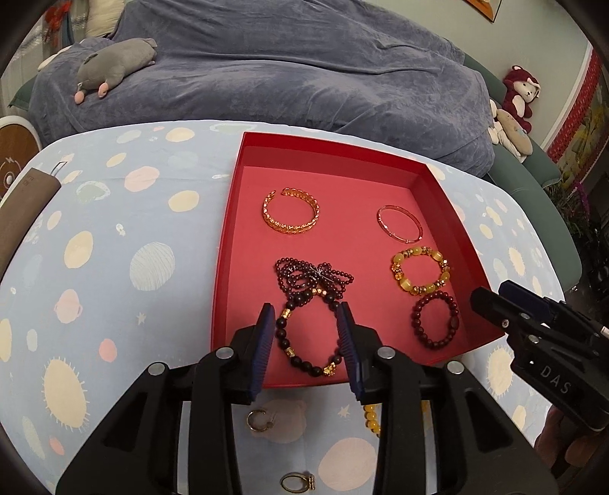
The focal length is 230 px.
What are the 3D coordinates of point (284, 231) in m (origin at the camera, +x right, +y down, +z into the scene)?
(-0.019, -0.015, 0.220)

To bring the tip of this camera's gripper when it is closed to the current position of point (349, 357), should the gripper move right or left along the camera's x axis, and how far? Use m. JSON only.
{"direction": "right", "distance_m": 0.018}

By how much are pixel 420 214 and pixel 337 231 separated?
0.446 feet

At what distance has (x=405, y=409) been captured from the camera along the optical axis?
50mm

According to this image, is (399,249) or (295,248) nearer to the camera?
(295,248)

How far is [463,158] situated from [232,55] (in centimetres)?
117.6

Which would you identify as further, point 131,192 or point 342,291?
point 131,192

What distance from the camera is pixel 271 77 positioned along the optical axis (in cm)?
64.7

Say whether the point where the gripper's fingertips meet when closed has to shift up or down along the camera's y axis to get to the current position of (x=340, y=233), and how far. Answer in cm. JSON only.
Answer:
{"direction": "up", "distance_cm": 5.0}

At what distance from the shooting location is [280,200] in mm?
246

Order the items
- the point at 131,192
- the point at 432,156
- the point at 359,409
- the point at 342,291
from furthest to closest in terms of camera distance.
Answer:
1. the point at 432,156
2. the point at 131,192
3. the point at 342,291
4. the point at 359,409

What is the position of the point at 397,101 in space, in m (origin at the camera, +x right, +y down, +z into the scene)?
(0.373, -0.589, 0.761)

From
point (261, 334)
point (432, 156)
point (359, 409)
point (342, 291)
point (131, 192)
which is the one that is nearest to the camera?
point (261, 334)

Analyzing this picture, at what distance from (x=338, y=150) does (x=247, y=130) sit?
158mm

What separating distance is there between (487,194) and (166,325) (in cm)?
61.9

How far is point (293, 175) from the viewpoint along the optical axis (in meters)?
0.274

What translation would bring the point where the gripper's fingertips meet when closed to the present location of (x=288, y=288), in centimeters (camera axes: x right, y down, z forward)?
(-1.3, -0.2, 5.5)

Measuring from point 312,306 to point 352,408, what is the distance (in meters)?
0.090

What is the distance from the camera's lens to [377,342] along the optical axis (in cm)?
8.7

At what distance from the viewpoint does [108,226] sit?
183 millimetres

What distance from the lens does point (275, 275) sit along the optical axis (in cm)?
19.5

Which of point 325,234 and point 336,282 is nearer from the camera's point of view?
point 336,282

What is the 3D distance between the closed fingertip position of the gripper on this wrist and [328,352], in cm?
6.1

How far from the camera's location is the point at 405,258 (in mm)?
238

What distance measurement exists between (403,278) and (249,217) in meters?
0.163

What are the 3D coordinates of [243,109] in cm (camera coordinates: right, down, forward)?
(-19.9, -44.6, 64.6)

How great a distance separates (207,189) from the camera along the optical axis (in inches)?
9.39
